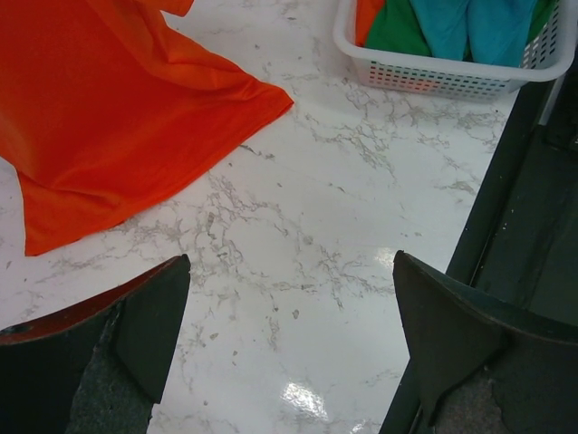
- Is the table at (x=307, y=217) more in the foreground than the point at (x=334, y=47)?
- Yes
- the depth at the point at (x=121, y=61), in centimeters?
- Estimated at 40.9 centimeters.
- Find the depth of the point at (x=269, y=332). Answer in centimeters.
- Estimated at 42.9 centimeters.
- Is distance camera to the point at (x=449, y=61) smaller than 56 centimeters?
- Yes
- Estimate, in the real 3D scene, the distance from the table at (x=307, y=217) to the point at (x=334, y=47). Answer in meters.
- About 0.277 meters.
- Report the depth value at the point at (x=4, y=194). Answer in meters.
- About 0.537 meters.
